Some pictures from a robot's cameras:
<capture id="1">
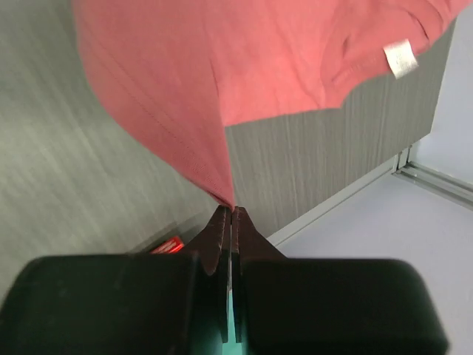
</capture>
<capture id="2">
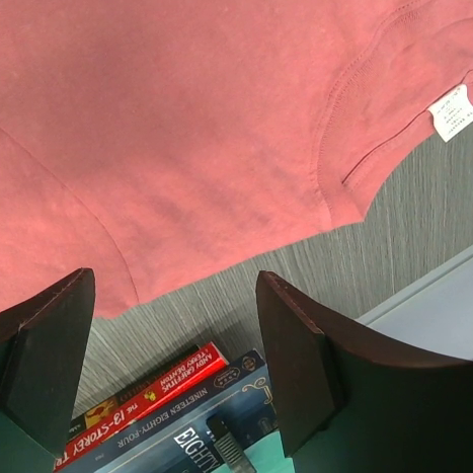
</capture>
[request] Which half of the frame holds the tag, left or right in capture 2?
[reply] right
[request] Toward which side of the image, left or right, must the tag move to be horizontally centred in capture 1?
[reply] left
